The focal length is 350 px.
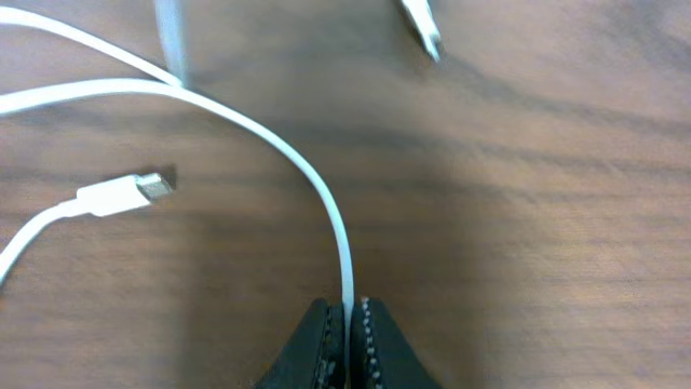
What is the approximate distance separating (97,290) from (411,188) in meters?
0.102

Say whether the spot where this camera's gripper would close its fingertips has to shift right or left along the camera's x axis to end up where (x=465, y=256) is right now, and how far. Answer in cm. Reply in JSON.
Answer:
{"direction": "right", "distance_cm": 3.6}

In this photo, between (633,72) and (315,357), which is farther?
(633,72)

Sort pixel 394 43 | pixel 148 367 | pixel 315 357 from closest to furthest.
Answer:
pixel 315 357, pixel 148 367, pixel 394 43

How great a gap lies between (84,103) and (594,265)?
0.175 meters

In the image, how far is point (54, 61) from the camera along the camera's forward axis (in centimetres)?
12.6

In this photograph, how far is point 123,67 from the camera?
12.5 cm

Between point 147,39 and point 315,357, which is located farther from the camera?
point 147,39

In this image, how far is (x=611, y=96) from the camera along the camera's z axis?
0.117 m

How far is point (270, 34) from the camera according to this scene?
0.126 m

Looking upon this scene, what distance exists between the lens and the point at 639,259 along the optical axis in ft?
0.340

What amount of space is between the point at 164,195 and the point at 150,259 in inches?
0.82

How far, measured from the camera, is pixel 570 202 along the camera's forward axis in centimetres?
10.8

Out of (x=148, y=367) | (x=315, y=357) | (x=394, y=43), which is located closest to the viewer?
(x=315, y=357)

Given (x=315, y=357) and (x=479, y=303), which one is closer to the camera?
(x=315, y=357)

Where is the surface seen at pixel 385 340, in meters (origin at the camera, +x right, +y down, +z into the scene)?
(0.008, 0.029, 0.070)

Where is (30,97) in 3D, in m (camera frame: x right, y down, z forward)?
(-0.112, -0.034, 0.123)

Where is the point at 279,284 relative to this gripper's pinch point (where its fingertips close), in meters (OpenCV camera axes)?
(-0.020, -0.007, 0.010)

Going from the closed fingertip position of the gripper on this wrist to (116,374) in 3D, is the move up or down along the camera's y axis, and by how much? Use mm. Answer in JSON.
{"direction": "down", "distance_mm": 18}

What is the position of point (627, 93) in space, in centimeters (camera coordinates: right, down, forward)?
(9.4, -3.4, 11.7)

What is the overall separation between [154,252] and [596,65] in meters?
0.159

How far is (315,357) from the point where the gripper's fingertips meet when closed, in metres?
0.030

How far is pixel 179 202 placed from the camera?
11.2cm

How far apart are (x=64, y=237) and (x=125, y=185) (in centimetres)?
2.7

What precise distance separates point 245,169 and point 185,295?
0.140 feet

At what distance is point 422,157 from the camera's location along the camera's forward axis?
113 millimetres

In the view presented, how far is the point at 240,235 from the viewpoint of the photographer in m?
0.109
